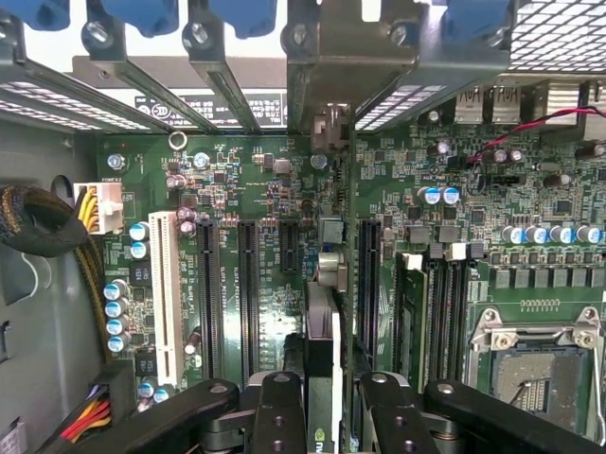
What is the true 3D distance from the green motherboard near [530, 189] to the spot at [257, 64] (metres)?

roughly 0.169 m

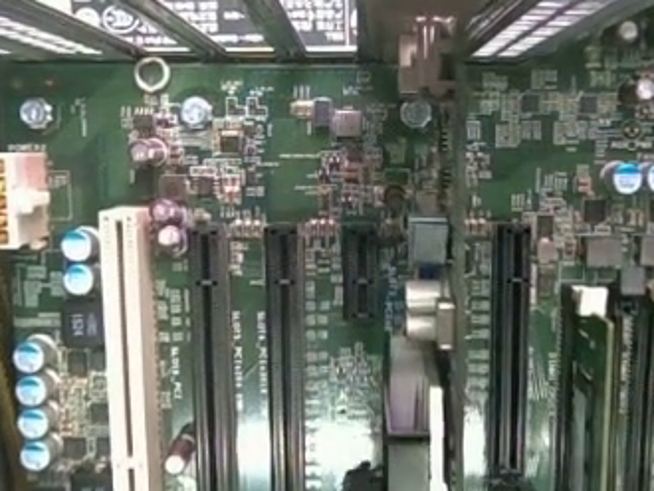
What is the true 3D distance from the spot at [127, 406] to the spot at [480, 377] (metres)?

roughly 0.095 m

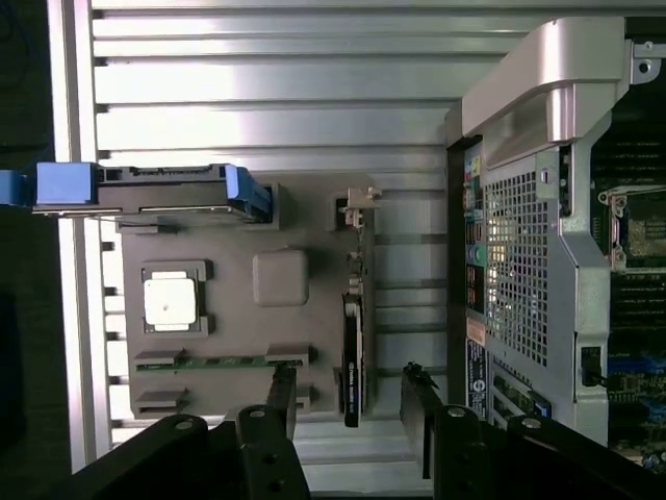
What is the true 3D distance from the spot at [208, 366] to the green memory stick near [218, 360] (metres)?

roughly 0.011 m

